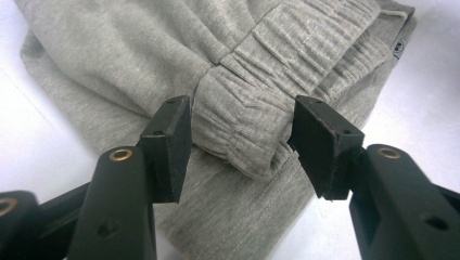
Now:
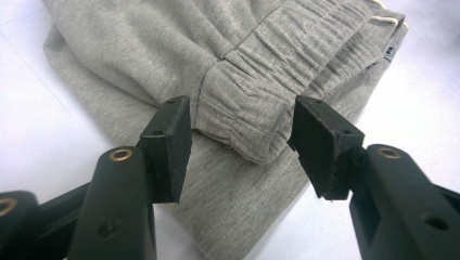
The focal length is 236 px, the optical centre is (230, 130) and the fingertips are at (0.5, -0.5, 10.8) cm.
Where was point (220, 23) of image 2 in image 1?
[214, 23]
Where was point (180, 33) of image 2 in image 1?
[170, 35]
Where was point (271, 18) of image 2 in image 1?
[271, 17]
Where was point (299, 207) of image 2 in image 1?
[304, 222]
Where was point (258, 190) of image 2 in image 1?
[259, 207]
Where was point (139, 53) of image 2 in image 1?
[125, 59]
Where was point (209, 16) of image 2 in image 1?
[202, 16]
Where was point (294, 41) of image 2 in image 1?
[296, 43]
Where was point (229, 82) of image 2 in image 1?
[225, 92]
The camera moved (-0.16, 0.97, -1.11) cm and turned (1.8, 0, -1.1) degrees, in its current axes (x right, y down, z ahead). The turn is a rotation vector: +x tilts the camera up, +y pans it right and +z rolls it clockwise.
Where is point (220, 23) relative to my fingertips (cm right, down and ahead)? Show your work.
In image 1: (214, 23)
Lens distortion: small
Corrected for the turn = (214, 23) rotated by (-1.8, 0, 1.1) degrees = (216, 32)
Parallax in y = 32 - 23 = 9 px, too small to triangulate
Estimated depth ~ 12.7 cm
Right of the camera = (x - centre x) * depth / focal length = (220 - 230) * 12.7 / 236 = -0.5 cm
Down from the camera = (y - centre y) * depth / focal length = (23 - 130) * 12.7 / 236 = -5.8 cm
From the fingertips = (right, down, depth) - fingertips = (-0.5, -5.8, 12.7) - (0.5, -0.5, 10.8) = (-1.0, -5.3, 1.9) cm
Is that point where the fingertips would close? no
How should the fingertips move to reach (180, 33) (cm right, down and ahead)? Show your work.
In image 1: (170, 35)
Lens distortion: small
Corrected for the turn = (170, 35) rotated by (-1.8, 0, 1.1) degrees = (172, 42)
Parallax in y = 42 - 33 = 9 px, too small to triangulate
Estimated depth ~ 13.0 cm
Right of the camera = (x - centre x) * depth / focal length = (180 - 230) * 13.0 / 236 = -2.8 cm
Down from the camera = (y - centre y) * depth / focal length = (33 - 130) * 13.0 / 236 = -5.3 cm
From the fingertips = (right, down, depth) - fingertips = (-2.8, -5.3, 13.0) - (0.5, -0.5, 10.8) = (-3.3, -4.8, 2.2) cm
Is that point where the fingertips would close? no
